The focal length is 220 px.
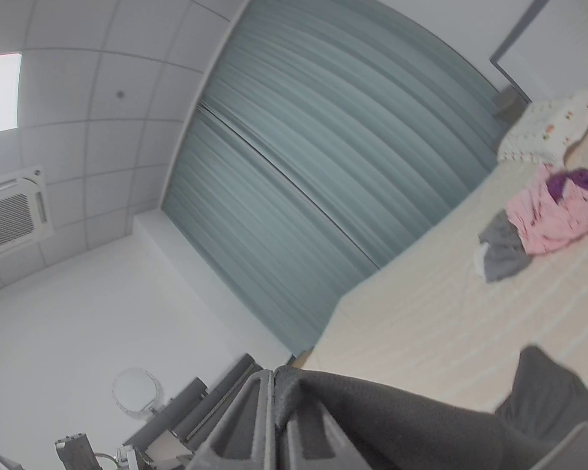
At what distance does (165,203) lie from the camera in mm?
2965

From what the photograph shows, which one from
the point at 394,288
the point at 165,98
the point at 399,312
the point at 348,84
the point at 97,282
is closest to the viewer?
the point at 399,312

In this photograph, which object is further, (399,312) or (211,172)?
(211,172)

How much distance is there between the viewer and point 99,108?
133.7cm

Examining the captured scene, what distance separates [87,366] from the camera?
145.3cm

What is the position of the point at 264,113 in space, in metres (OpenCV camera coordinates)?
(-0.252, -1.132, 1.938)

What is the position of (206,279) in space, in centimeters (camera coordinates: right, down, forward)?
(-112.9, 56.9, 269.9)

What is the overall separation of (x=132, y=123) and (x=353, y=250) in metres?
2.454

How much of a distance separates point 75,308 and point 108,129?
6.614 ft

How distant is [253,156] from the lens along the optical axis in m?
2.125

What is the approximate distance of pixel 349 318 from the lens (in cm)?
128.4

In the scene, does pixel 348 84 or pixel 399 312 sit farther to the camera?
pixel 348 84

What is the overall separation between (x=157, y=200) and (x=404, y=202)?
309.7 centimetres

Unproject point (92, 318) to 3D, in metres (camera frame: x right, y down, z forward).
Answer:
(-2.290, 0.911, 1.800)

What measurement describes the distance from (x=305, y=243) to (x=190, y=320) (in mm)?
1786

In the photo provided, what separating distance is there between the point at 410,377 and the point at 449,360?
0.390 ft

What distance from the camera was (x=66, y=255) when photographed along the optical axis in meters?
1.944

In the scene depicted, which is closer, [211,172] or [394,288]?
[394,288]

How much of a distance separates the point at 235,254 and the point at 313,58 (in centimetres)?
217.2

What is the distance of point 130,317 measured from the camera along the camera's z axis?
2099 millimetres

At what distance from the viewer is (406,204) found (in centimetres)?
167.3

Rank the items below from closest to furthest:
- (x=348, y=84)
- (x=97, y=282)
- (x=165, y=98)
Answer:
1. (x=348, y=84)
2. (x=165, y=98)
3. (x=97, y=282)

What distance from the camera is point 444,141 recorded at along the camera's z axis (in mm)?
1425
